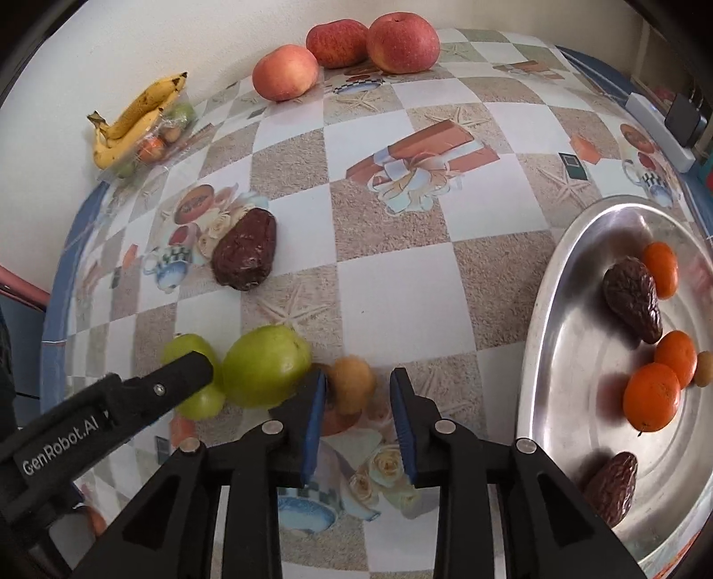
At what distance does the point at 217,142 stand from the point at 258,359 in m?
0.248

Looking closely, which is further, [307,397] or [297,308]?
[297,308]

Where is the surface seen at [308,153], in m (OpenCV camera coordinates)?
(-0.035, -0.114, 0.179)

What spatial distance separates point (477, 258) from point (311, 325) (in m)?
0.096

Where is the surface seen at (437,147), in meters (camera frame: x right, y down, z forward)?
(0.055, -0.105, 0.154)

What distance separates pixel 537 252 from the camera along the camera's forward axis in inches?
4.95

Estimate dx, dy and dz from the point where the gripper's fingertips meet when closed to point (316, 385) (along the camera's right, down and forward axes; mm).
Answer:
(-16, -6, -26)

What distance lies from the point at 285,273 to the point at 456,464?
0.134m

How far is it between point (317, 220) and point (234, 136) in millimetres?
162

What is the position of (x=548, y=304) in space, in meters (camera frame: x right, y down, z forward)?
(0.077, 0.000, 0.089)

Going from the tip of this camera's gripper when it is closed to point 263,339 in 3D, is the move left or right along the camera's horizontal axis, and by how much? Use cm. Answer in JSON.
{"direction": "left", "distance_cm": 4.2}

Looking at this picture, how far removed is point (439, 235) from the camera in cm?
14.2

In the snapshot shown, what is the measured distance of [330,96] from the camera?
202mm

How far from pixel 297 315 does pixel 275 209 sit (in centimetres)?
7.9

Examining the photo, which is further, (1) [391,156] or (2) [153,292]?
(2) [153,292]

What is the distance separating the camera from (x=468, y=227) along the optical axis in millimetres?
139

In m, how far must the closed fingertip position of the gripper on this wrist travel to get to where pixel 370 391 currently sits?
0.009

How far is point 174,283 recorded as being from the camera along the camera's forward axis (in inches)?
7.21

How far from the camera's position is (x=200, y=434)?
0.141m

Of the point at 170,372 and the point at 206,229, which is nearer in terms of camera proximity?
the point at 170,372

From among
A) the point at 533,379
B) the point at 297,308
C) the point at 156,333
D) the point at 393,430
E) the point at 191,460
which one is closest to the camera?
the point at 191,460

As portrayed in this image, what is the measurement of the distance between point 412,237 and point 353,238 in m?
0.034

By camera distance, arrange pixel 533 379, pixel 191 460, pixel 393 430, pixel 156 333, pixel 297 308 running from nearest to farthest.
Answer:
1. pixel 191 460
2. pixel 533 379
3. pixel 393 430
4. pixel 297 308
5. pixel 156 333

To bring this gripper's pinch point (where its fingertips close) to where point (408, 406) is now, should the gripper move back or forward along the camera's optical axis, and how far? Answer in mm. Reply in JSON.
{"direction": "back", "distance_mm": 38}

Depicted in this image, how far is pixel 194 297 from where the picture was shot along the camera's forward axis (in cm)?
17.3

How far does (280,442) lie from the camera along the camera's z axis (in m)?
0.071

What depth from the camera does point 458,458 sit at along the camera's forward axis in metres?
0.063
